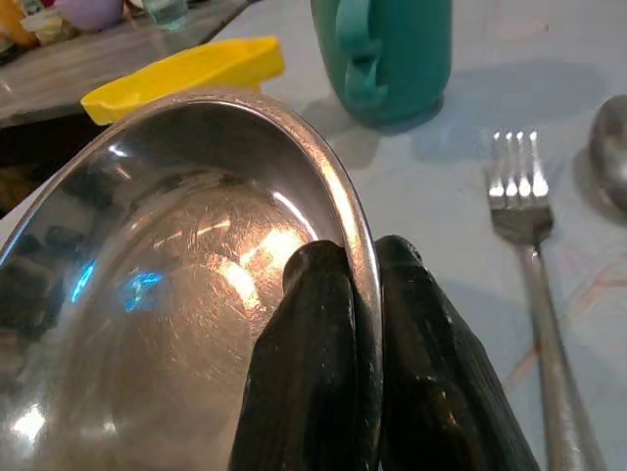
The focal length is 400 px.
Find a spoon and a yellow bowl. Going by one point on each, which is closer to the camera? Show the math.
Spoon: at (608, 137), depth: about 16.7 cm
Yellow bowl: at (238, 74), depth: about 22.9 cm
Depths: 16.7 < 22.9
Closer to the camera: spoon
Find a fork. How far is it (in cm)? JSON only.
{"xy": [516, 183], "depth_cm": 17.4}
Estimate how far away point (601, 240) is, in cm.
14.7
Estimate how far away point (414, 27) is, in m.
0.185
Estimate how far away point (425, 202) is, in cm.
18.5
